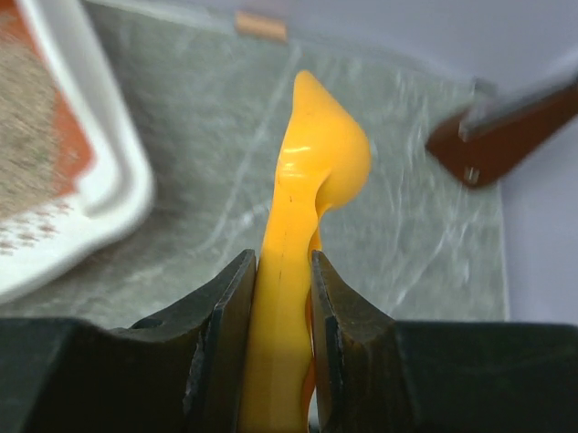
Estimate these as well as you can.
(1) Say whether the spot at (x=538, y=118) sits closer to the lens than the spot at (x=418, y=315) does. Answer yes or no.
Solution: Yes
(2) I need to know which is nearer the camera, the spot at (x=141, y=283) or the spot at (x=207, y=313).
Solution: The spot at (x=207, y=313)
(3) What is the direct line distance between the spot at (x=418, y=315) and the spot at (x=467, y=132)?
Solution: 24.6 centimetres
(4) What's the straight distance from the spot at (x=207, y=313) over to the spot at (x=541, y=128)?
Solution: 45.0 centimetres
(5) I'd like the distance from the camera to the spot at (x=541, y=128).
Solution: 39.4 centimetres
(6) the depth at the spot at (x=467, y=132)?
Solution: 45.8 centimetres
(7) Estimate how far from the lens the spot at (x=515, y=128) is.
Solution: 41.2 centimetres
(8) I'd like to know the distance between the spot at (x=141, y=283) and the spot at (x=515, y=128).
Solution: 46.5 centimetres
